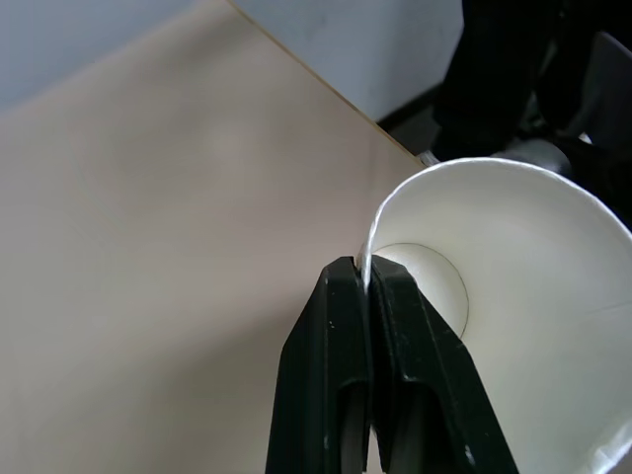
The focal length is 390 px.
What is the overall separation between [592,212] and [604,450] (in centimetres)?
5.1

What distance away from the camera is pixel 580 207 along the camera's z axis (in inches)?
3.48

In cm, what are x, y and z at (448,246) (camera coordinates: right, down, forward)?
(4.9, 0.3, 14.3)

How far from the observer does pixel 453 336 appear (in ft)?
0.212

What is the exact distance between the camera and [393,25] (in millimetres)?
851

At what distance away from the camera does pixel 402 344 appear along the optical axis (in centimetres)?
6.3

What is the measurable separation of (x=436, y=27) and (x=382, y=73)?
0.168m

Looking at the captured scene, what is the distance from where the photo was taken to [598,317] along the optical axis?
0.311ft

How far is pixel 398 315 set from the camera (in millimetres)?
67

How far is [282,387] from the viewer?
0.198 feet

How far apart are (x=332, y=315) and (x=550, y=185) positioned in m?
0.061

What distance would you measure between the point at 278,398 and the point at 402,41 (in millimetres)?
980

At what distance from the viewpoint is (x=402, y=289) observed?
0.237 feet

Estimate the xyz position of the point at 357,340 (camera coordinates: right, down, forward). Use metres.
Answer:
(0.007, 0.016, 0.062)

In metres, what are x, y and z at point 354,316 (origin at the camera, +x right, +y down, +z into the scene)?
(0.006, 0.013, 0.067)

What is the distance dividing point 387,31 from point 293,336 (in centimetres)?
93.2

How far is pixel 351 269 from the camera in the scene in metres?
0.080
